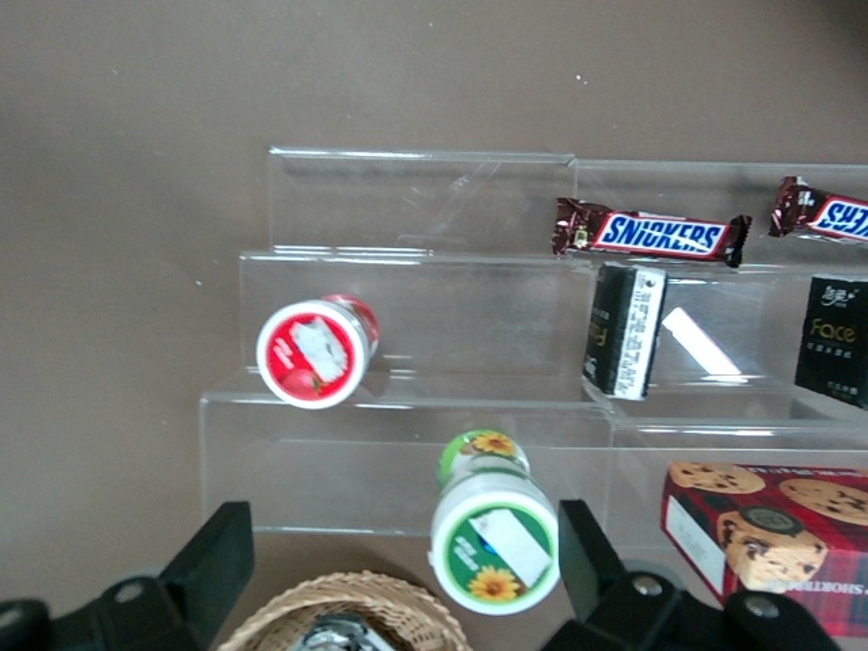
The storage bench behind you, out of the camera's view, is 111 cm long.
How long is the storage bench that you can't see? The storage bench is 111 cm long.
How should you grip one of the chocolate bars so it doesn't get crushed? Gently, across its middle
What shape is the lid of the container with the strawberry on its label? The lid is round.
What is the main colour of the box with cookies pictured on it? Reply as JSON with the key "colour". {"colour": "red"}
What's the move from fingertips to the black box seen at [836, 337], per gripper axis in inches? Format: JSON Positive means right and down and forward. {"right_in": 9.8, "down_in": -1.0, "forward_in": 6.5}
